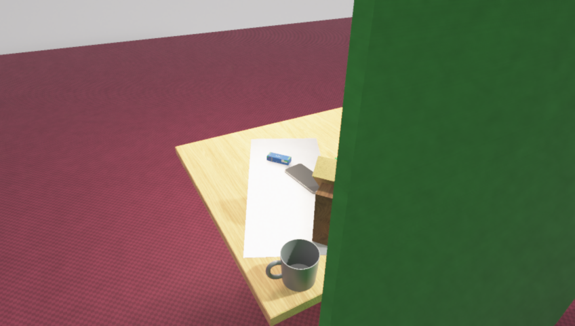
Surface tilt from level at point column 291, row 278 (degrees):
86
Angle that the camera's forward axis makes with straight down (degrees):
57
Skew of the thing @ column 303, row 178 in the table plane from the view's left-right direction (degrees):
53
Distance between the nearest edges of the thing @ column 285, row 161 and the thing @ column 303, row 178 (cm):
1.7
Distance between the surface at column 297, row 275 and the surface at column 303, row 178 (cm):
38.7
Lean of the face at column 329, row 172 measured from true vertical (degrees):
48
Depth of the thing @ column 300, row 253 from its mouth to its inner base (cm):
7.2
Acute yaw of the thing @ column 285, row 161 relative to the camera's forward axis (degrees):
69
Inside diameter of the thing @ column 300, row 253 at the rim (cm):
7.8
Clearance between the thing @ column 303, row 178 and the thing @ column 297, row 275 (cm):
24.9
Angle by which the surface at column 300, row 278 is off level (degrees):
86
